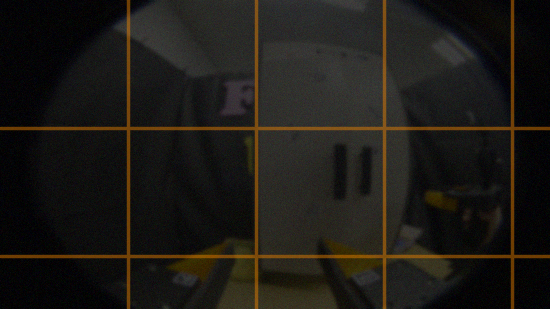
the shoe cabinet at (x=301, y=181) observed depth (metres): 0.42
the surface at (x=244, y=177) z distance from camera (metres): 1.01
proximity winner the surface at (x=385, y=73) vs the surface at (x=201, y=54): surface at (x=385, y=73)
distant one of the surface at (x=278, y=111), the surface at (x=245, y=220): surface at (x=245, y=220)
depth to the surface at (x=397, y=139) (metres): 0.41
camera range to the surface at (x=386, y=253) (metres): 0.40
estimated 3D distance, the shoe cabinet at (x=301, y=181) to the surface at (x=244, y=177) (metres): 0.65
